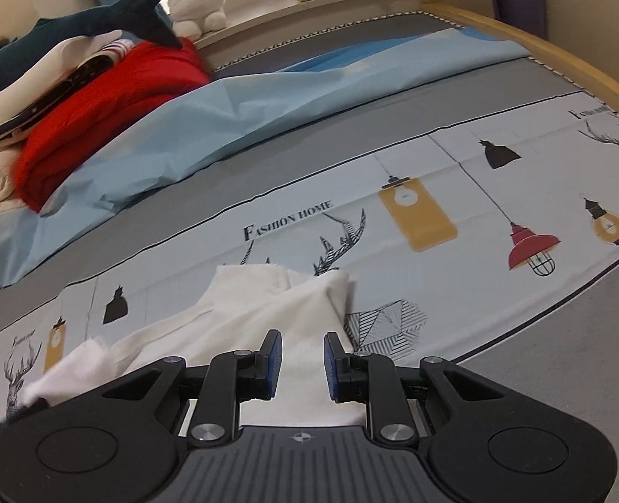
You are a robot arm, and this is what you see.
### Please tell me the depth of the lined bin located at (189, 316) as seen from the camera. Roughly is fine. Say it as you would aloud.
not in view

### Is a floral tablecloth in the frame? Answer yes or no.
no

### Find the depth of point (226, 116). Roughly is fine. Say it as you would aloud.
twenty-one inches

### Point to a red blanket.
(105, 105)

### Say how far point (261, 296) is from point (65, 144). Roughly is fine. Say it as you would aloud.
twenty-four inches

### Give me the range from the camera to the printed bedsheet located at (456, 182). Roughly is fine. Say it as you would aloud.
fifteen inches

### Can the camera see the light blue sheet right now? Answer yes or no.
yes

